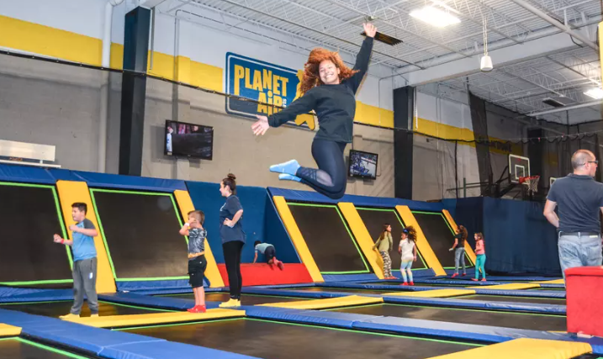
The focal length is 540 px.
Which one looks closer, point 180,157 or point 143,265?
point 143,265

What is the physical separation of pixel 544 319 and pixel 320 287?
12.2ft

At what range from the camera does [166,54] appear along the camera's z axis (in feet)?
31.5

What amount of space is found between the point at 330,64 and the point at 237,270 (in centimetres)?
247

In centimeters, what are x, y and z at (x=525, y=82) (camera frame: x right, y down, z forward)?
(601, -260, 1445)

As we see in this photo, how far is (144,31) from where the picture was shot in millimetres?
8834

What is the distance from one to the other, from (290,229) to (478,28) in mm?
6037

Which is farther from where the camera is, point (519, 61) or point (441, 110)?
point (441, 110)

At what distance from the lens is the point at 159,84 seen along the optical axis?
8.17 meters

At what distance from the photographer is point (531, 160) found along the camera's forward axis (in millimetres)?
12670

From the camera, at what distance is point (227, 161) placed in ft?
29.8

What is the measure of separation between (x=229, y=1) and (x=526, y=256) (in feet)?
25.3

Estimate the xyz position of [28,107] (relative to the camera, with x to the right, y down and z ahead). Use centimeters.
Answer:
(-380, -101, 744)

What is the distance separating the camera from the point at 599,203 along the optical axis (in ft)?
10.8

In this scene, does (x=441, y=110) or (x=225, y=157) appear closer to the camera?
(x=225, y=157)

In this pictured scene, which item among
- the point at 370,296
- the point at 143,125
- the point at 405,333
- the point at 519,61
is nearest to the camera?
the point at 405,333

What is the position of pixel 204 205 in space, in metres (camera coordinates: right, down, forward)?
(-1.44, 0.39, 7.98)

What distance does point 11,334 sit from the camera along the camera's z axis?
325cm

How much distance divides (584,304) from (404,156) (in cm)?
795

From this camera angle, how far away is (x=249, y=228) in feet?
27.7

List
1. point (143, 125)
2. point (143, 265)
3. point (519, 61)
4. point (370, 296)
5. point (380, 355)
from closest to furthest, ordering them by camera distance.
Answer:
point (380, 355) < point (370, 296) < point (143, 265) < point (143, 125) < point (519, 61)

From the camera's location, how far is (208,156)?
885cm

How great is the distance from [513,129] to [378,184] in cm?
746
